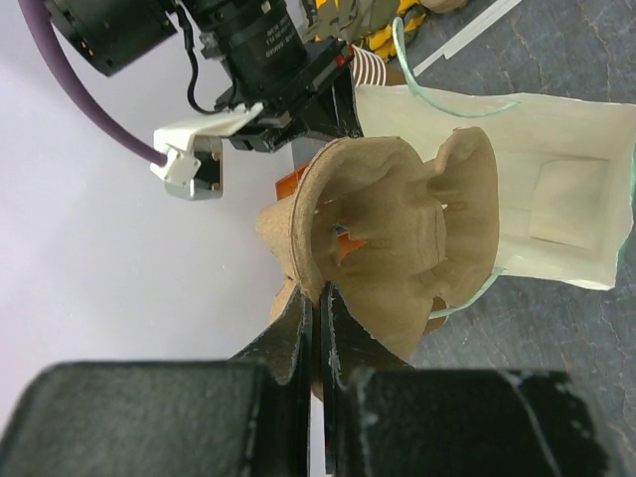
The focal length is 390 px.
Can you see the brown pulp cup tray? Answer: Yes.
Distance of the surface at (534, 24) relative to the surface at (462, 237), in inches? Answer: Roughly 17.9 in.
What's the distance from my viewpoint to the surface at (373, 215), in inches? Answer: Estimated at 7.2 in.
